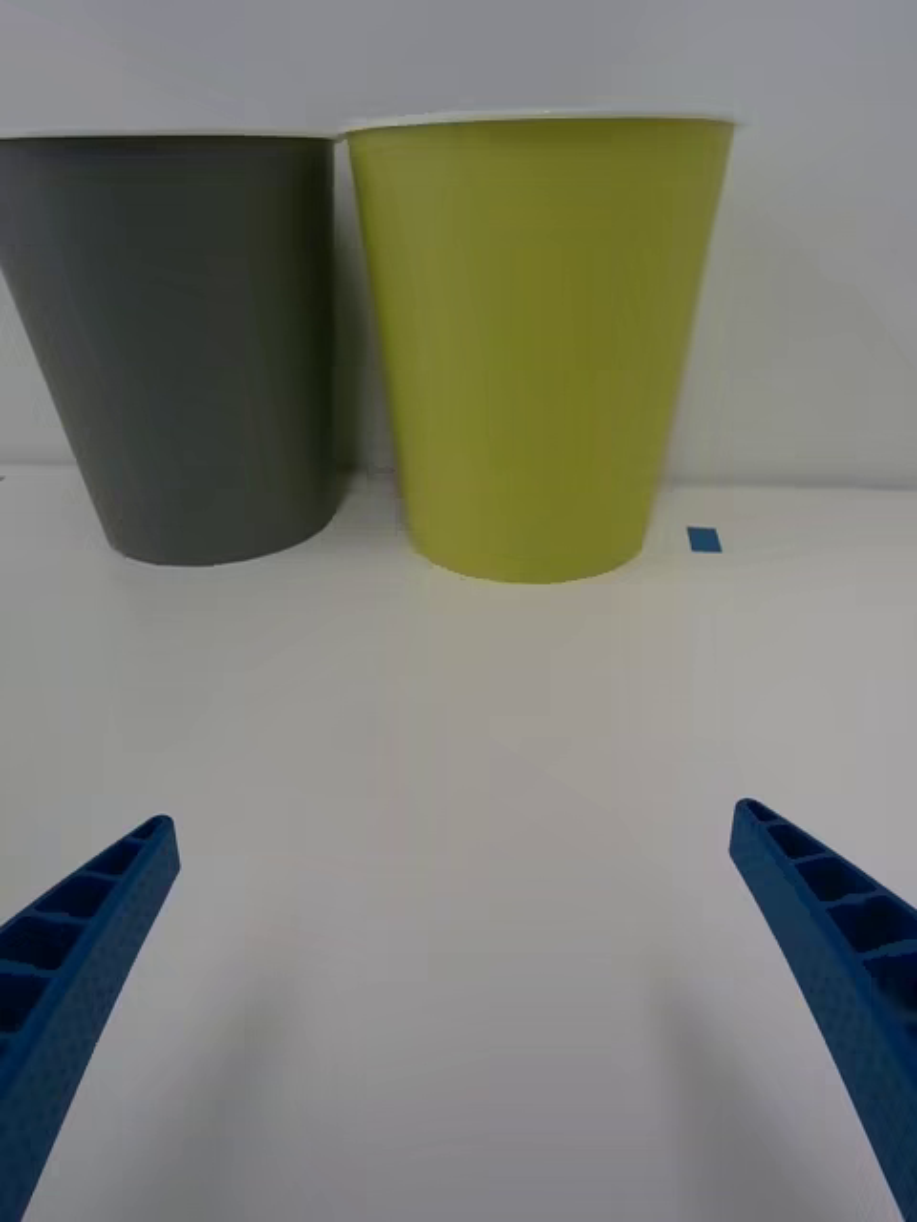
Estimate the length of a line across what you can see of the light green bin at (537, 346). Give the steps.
True size ~ 22.7 cm
Edge pixels: (540, 119), (540, 583)
Size in pixels = 583 - 119 = 464 px
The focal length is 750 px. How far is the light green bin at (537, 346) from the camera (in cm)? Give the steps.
Depth = focal length * true size / size in pixels = 750 * 22.7 / 464 = 36.7 cm
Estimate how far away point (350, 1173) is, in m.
0.18
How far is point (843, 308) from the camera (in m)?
0.50
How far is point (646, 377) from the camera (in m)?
0.38
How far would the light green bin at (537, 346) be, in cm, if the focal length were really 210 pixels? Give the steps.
Depth = focal length * true size / size in pixels = 210 * 22.7 / 464 = 10.3 cm
